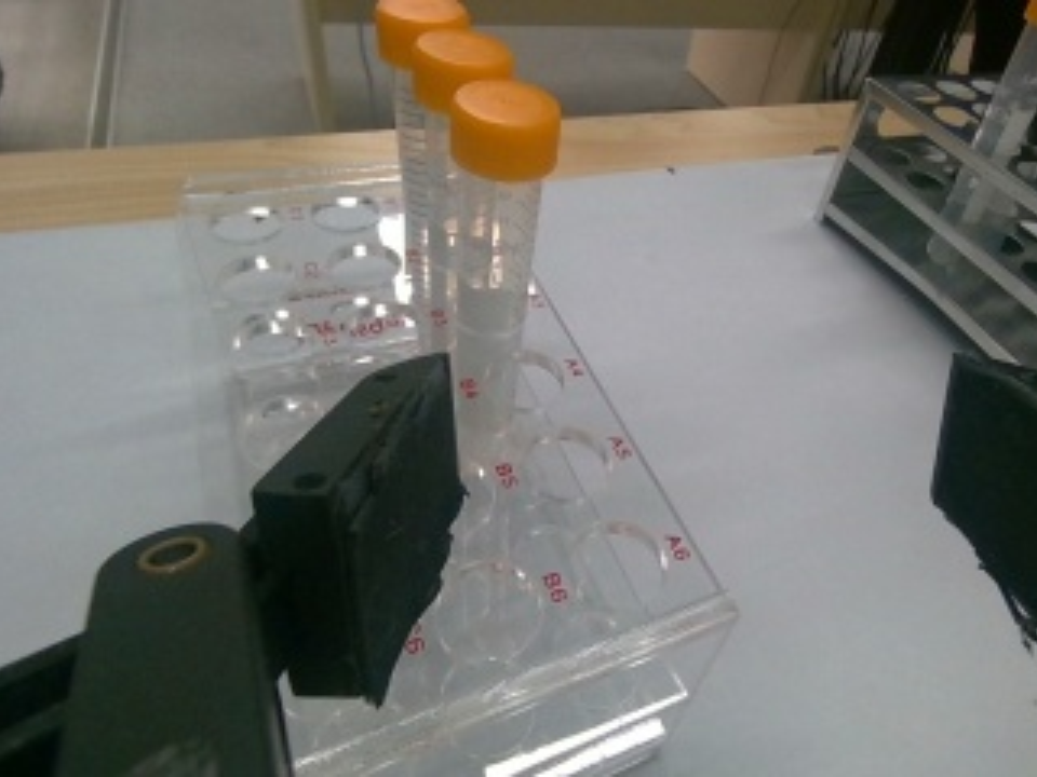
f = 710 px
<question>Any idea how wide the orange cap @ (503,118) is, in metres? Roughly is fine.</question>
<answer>About 0.02 m</answer>
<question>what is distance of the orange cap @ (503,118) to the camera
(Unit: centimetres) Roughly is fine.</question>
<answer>About 13 cm</answer>
